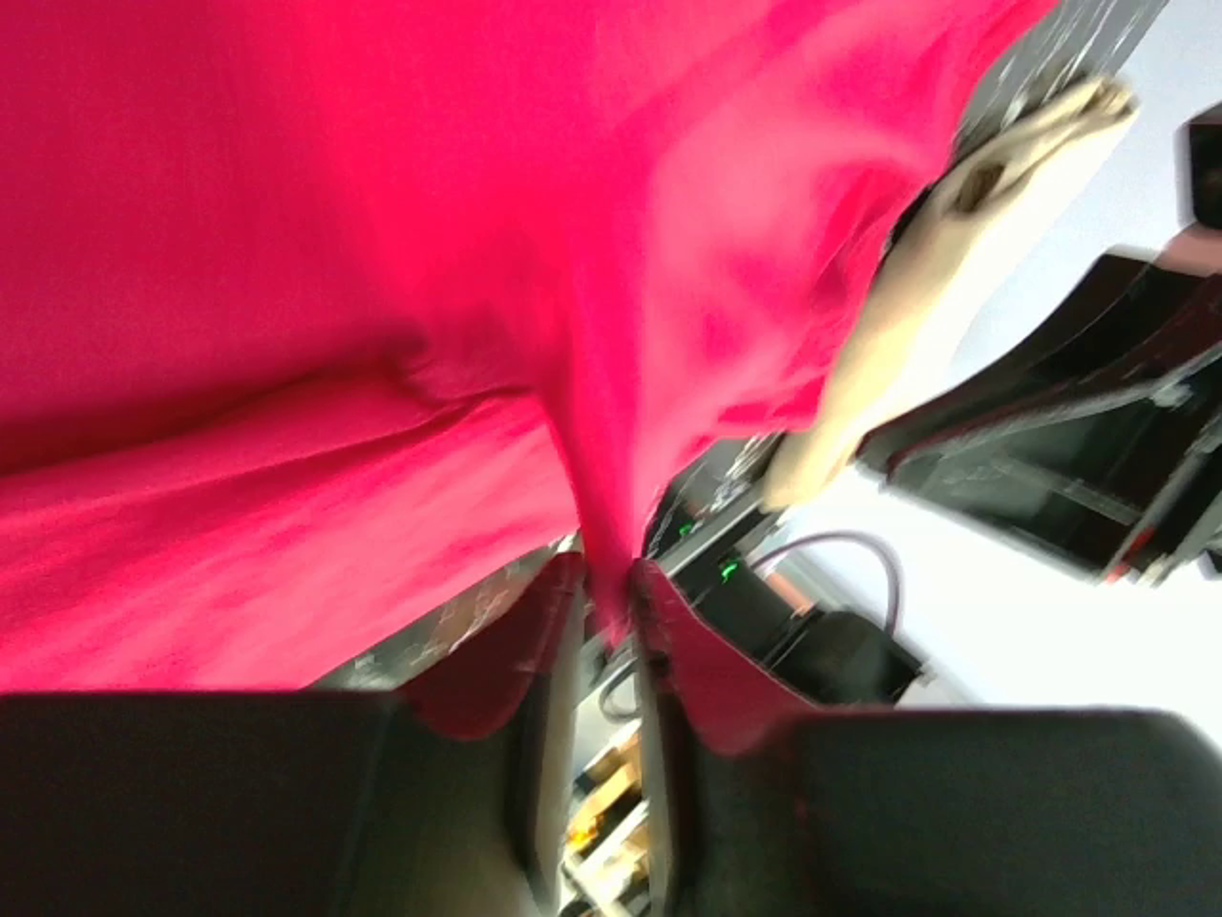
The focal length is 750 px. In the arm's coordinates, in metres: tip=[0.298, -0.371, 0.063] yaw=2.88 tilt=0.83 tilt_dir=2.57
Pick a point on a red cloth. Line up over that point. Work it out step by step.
Red cloth: pixel (337, 256)
Spot straight below the gripper: (598, 557)
Gap right in the picture ≈ -0.009 m
Gap up in the picture ≈ 0.062 m
Picture right, in the arm's axes = (cos(yaw), sin(yaw)) = (cos(2.88), sin(2.88)) = (-0.966, 0.259)
Picture up, in the arm's axes = (-sin(yaw), cos(yaw)) = (-0.259, -0.966)
Move = gap right × picture right + gap up × picture up = -0.009 × (-0.966, 0.259) + 0.062 × (-0.259, -0.966) = (-0.007, -0.062) m
Target = tip + move = (0.298, -0.371) + (-0.007, -0.062) = (0.291, -0.433) m
Distance to move = √((-0.007)² + (-0.062)²) = 0.062 m
Lined up already (within 0.02 m)? 0.062 ≥ 0.02, so no
